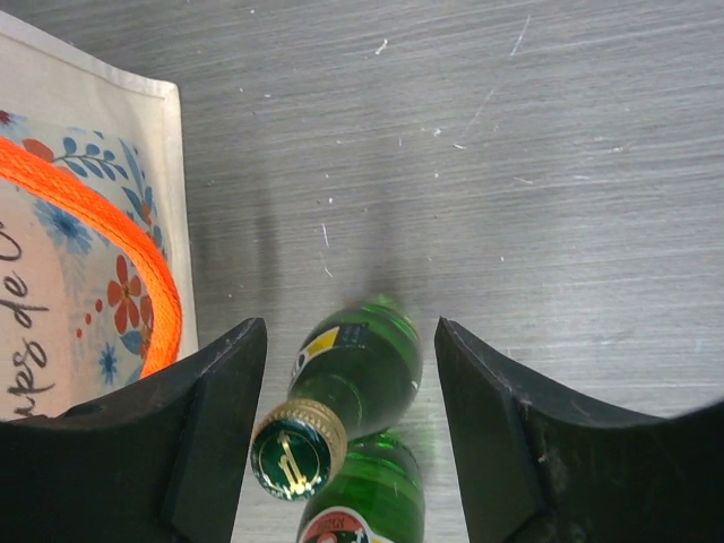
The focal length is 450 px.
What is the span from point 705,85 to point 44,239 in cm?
37.3

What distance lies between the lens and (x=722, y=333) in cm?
27.2

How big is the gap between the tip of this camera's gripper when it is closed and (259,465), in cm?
5.0

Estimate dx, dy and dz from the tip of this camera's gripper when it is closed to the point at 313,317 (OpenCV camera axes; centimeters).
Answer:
(-2.8, 1.1, 17.1)

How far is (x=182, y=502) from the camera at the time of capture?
8.1 centimetres

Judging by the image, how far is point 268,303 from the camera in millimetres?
326

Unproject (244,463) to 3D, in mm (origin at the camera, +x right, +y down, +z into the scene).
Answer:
(-31, 53, 125)

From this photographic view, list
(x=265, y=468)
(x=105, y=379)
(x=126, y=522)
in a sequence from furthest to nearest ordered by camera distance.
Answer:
(x=105, y=379) > (x=265, y=468) > (x=126, y=522)

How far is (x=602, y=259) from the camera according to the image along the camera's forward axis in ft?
0.933

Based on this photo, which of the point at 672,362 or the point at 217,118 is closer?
the point at 672,362

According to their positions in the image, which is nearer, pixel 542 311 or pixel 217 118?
pixel 542 311

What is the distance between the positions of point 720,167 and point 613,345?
0.415 ft

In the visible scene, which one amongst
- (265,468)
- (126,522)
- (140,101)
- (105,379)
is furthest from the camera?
(140,101)

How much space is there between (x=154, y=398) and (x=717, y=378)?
1.072 ft

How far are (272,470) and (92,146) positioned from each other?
0.715 feet

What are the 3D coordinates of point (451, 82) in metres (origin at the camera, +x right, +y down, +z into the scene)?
(0.065, -0.132, 0.299)

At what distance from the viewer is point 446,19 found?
299mm

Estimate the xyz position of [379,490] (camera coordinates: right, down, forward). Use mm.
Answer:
(13, 115, 239)

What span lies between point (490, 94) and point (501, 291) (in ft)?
0.432

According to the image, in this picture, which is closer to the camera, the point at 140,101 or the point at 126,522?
the point at 126,522

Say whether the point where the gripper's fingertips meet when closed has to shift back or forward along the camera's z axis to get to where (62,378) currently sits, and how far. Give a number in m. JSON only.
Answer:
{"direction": "forward", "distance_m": 0.034}

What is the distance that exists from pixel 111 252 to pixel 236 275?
113 mm

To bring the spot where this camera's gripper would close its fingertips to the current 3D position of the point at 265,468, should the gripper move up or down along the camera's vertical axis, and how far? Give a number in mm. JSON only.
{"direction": "down", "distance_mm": 39}

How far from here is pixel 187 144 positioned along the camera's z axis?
335 millimetres

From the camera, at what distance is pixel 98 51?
1.140 feet

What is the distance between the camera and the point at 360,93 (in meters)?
0.310

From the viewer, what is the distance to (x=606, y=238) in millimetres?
284
